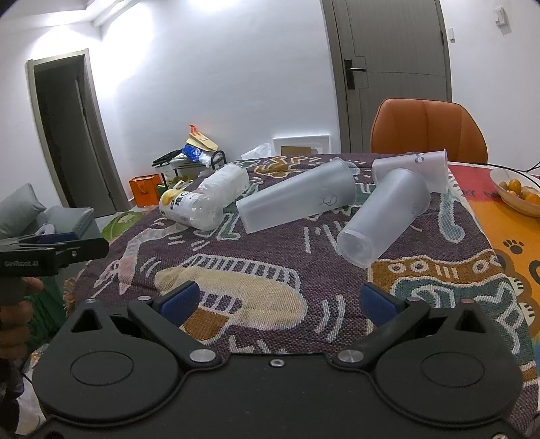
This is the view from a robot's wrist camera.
[request] Is the bench near (x=421, y=290) nearer the camera than the spot at (x=202, y=109) is? True or false?
[reply] True
[request] Can you tell how far the spot at (x=149, y=67) is from the camera?
[reply] 1.83 m
[request] Compare the spot at (x=244, y=44) with the spot at (x=167, y=259): which one is closer to the camera?
[reply] The spot at (x=167, y=259)
[request] What distance separates the spot at (x=260, y=111) from the camera?
[reply] 1.85 m
[request] Let me know whether the spot at (x=111, y=331) is farther from the camera than 0.04 m. True or false?
[reply] True
[request] What's the distance from my viewpoint to the spot at (x=246, y=72)?
[reply] 1.70 m
